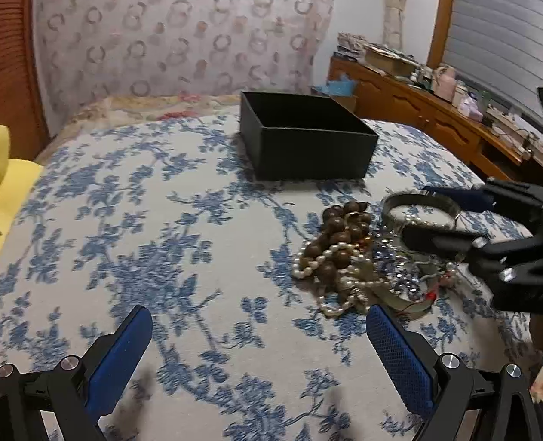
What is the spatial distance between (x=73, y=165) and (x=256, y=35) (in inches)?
78.37

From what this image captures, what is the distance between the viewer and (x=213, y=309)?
15.3cm

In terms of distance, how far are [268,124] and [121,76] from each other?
74.29 inches

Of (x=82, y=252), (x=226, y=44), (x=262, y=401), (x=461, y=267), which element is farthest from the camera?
(x=226, y=44)

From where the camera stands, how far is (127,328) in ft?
0.272

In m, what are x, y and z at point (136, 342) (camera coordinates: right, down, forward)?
(-0.054, 0.048, 0.088)

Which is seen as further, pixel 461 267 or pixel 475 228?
pixel 475 228

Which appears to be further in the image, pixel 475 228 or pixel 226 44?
pixel 226 44

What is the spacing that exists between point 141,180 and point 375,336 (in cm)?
24.3

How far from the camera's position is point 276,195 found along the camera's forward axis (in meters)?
0.246

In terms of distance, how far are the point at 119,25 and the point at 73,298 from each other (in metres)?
2.065

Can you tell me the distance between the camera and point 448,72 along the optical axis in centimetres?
122.8

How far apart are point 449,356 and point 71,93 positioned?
2.331 metres

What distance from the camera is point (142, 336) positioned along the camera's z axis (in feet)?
0.306

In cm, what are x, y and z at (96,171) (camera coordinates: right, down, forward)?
(-19.6, -5.7, 24.8)

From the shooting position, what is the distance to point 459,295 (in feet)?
0.589

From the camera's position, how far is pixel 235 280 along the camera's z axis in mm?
171

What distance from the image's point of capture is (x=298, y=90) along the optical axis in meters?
2.099

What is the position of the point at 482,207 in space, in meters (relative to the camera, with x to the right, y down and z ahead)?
(0.157, -0.012, 0.150)

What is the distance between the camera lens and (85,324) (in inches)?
4.98

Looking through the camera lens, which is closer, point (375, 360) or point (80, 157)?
point (375, 360)

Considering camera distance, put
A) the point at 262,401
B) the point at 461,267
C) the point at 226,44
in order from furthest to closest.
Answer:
1. the point at 226,44
2. the point at 461,267
3. the point at 262,401

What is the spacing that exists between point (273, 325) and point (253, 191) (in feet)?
0.437
